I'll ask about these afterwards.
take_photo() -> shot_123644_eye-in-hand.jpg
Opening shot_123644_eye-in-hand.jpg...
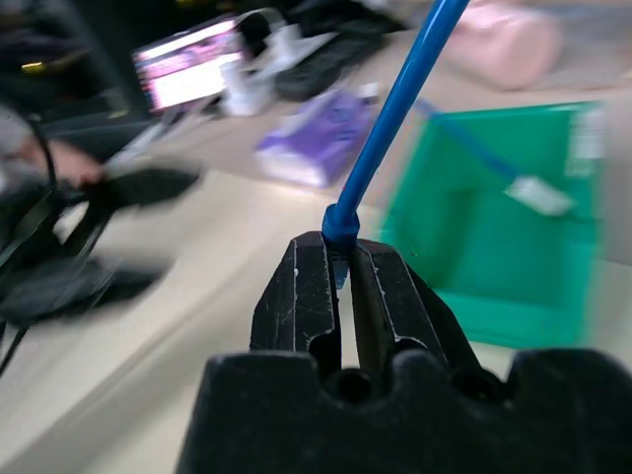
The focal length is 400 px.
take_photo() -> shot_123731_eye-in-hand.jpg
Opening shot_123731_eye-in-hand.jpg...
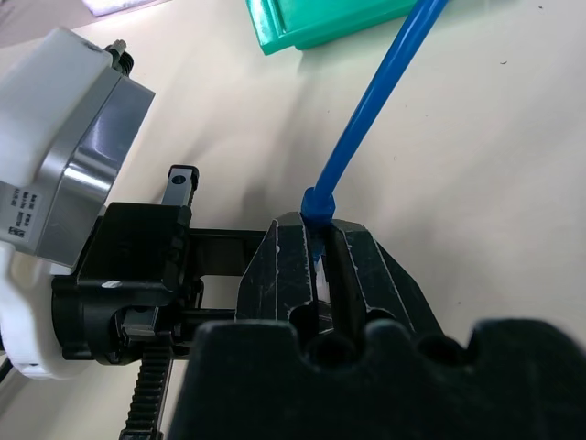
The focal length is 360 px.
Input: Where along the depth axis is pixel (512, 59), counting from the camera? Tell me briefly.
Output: The depth is 15.8 centimeters.
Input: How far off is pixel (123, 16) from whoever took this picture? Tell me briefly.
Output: Estimated at 34.0 centimeters.
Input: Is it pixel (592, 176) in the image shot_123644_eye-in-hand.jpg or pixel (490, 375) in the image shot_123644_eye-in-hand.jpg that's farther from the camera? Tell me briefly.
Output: Pixel (592, 176) in the image shot_123644_eye-in-hand.jpg.
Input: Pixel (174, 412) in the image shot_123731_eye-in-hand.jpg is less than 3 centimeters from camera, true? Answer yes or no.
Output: No
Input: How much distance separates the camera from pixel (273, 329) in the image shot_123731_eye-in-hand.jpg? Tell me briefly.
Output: Its depth is about 6.0 centimeters.
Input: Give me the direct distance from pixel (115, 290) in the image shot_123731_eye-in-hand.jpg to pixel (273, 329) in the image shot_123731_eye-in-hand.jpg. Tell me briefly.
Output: Just about 6.1 centimeters.
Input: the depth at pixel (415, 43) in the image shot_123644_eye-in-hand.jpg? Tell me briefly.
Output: 7.8 centimeters or so.
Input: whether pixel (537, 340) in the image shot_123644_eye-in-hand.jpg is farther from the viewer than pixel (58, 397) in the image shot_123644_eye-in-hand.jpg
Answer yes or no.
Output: No
